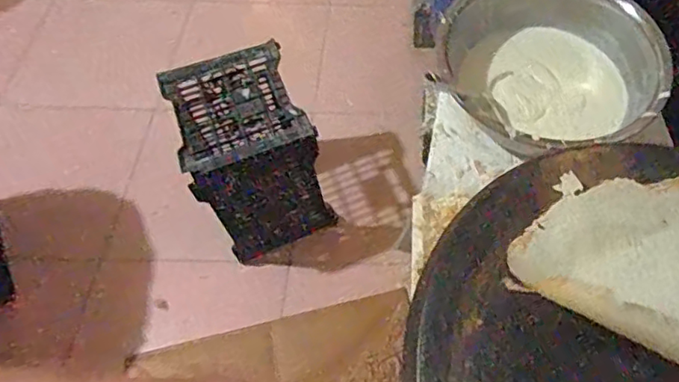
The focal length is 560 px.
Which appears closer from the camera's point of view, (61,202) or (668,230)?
(668,230)

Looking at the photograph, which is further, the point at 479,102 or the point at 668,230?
the point at 479,102

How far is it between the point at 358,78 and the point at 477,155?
0.87 m

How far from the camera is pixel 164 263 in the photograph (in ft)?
5.33

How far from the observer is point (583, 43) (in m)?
1.03

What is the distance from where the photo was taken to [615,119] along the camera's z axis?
0.97 m

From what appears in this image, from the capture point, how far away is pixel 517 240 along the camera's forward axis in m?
0.62

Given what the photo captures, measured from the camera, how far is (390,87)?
179.7cm

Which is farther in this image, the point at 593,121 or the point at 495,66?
the point at 495,66

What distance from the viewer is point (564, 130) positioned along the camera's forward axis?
39.68 inches

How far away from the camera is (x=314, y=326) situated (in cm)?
152.6

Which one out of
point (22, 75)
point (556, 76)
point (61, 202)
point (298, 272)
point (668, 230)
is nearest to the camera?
point (668, 230)

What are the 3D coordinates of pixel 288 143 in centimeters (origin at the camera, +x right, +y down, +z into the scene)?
(-10.4, -10.9, 126.3)

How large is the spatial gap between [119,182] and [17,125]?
0.49 meters

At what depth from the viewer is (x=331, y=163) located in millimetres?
1708

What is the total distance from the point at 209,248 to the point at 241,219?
0.22 m

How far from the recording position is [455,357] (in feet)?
1.91

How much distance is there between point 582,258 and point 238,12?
1963 millimetres

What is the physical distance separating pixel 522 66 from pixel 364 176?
70.3cm

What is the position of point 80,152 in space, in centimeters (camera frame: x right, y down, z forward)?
(-82.1, -13.5, 198.2)

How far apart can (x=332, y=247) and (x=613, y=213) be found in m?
1.03

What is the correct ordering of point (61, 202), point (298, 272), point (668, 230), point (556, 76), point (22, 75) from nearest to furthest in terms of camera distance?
point (668, 230) < point (556, 76) < point (298, 272) < point (61, 202) < point (22, 75)

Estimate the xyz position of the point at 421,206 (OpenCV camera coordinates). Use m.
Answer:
(0.150, 0.027, 0.996)
